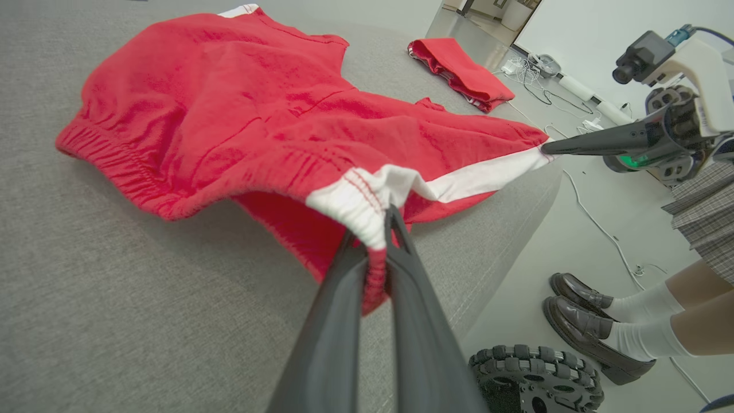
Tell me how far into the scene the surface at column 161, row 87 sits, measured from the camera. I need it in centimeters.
18.6 cm
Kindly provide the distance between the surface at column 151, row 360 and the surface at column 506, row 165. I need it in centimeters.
28.2 cm
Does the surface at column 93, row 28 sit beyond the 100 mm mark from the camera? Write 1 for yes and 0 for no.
1
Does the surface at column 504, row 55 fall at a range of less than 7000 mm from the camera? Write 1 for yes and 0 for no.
1
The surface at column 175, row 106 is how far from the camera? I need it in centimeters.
17.6 cm
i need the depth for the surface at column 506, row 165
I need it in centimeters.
26.0 cm
